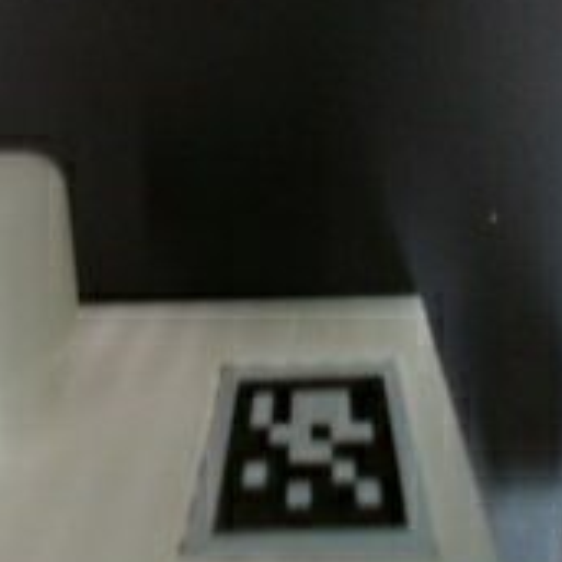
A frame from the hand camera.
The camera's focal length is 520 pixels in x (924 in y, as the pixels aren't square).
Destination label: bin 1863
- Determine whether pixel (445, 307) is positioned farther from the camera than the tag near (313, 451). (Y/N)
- Y
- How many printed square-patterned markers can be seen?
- There is one.
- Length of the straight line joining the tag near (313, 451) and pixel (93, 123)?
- about 0.048 metres
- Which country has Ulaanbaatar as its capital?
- Ulaanbaatar is the capital of Mongolia.
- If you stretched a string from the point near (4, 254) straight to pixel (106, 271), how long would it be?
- about 0.028 metres
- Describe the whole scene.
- A pale, off-white surface with a straight back edge fills the lower part of the view, with a rounded upright piece of the same colour at the left. A black and light grey square-patterned marker lies on it. Everything behind and to the right is very dark, and the picture is rather blurry.
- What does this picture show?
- It shows a blurry close view of a pale surface carrying a printed black and grey square marker, against a dark background.
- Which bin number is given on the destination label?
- The destination is bin 1863.
